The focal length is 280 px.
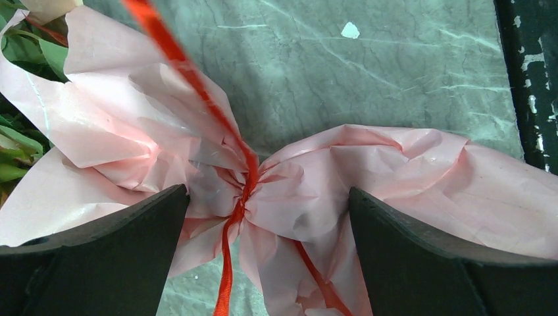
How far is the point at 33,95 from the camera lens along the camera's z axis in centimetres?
13.8

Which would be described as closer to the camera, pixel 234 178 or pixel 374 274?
pixel 374 274

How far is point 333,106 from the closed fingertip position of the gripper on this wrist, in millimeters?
64

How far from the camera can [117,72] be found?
0.130 meters

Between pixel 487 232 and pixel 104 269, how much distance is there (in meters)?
0.150

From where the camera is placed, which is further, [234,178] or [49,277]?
[234,178]

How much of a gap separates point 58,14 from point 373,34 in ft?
0.591

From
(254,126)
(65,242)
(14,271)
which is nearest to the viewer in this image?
(14,271)

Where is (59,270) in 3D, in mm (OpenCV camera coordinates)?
(-50, 25, 64)

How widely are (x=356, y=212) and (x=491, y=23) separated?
0.124 m

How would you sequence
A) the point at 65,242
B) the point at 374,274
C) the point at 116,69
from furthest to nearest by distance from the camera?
the point at 116,69
the point at 374,274
the point at 65,242

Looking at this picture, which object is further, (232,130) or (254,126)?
(254,126)

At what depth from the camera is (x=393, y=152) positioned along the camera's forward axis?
0.140 metres

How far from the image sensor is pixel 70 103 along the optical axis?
5.55 inches

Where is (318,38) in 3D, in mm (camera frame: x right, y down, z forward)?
(24, -71, 165)

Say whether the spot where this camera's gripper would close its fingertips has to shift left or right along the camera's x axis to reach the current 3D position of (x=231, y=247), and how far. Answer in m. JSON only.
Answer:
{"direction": "left", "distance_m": 0.024}

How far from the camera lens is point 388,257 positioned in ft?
0.319

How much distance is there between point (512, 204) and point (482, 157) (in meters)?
0.024

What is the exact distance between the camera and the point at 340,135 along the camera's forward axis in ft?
0.482

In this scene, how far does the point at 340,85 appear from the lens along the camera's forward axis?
0.542 feet

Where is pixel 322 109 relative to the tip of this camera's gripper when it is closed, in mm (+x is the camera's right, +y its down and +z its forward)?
(32, -47, 19)

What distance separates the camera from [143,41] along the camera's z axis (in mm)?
145

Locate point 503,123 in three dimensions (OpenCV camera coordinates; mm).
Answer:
(121, -19, 150)

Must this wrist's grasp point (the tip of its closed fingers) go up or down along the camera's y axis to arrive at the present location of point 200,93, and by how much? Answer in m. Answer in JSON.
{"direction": "up", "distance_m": 0.050}

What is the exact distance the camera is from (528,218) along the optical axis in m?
0.120

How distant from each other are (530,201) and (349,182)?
7.6 cm

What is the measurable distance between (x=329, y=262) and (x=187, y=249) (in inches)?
2.81
